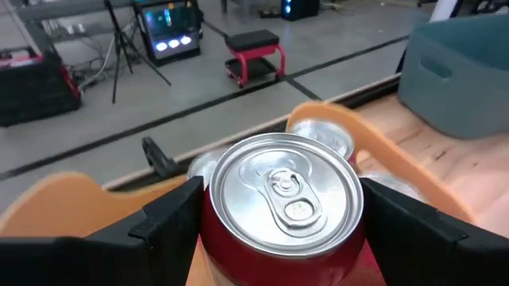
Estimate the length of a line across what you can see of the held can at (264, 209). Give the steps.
True size ≈ 5.4 cm
Endpoints: (203, 209), (363, 209)
Size in pixels = 363 - 203 = 160 px
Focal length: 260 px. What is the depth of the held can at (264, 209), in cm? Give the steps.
Distance from the camera = focal length × true size / size in pixels = 260 × 5.4 / 160 = 8.8 cm
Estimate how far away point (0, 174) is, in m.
1.577
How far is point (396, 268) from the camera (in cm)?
7.9
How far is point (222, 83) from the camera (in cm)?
236.2
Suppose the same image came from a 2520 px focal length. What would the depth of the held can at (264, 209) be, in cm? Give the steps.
Distance from the camera = focal length × true size / size in pixels = 2520 × 5.4 / 160 = 85.0 cm
